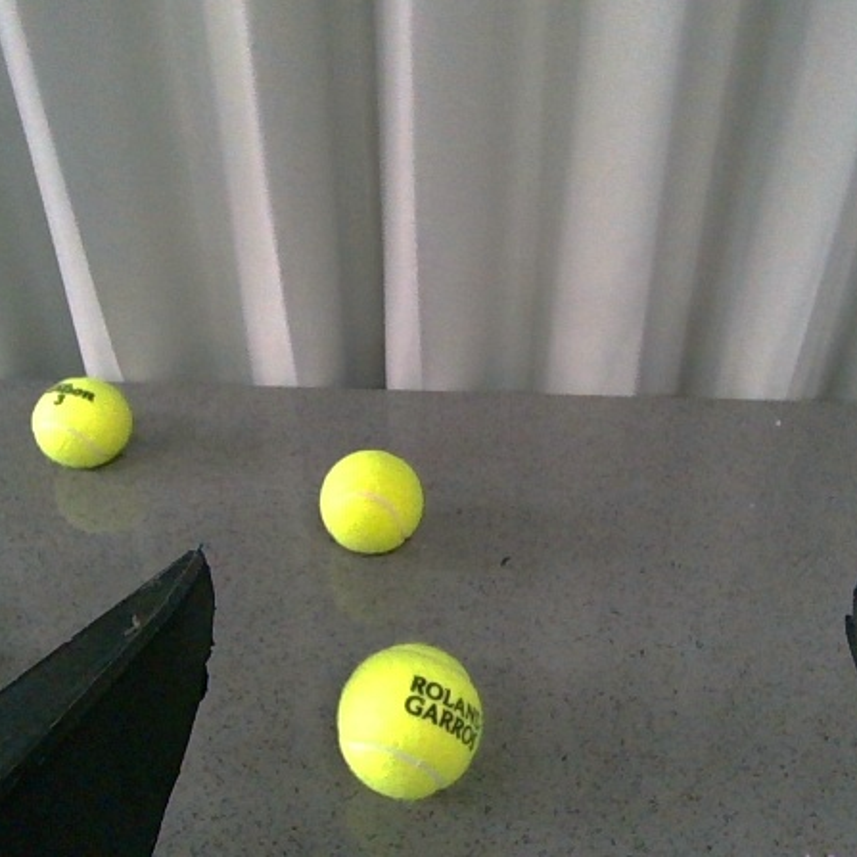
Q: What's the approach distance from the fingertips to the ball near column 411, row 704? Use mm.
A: 147 mm
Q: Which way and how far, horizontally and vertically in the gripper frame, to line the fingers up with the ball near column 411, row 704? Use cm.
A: Left: 2.9 cm / down: 21.0 cm
